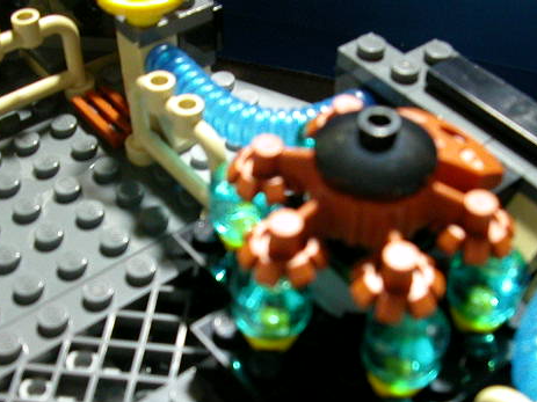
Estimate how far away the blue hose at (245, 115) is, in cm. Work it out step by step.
Edges: (146, 58), (318, 114)
Actual size ≈ 3.0 cm
Apparent size = √((318 - 146)² + (114 - 58)²) = 181 px
Focal length ≈ 790 px
Distance from the camera = focal length · actual size / apparent size = 790 · 3.0 / 181 = 13.1 cm
